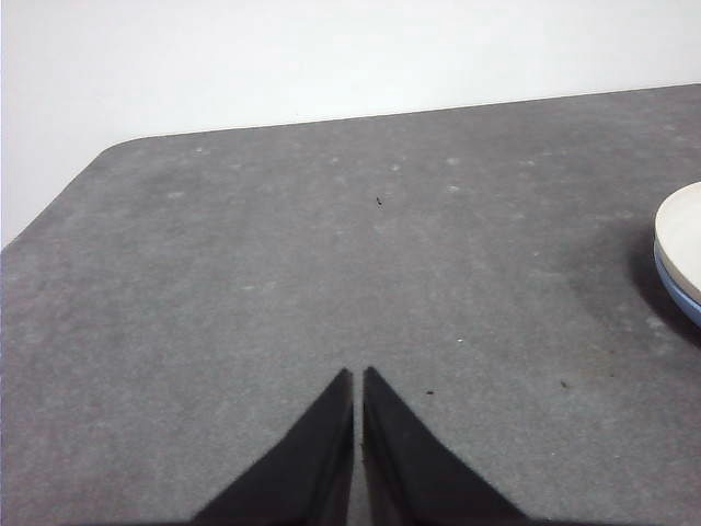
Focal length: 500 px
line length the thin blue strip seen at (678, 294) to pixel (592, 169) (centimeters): 25.0
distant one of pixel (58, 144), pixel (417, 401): pixel (58, 144)
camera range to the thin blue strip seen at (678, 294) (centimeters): 28.6
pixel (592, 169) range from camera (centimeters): 50.3
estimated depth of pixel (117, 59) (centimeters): 62.6
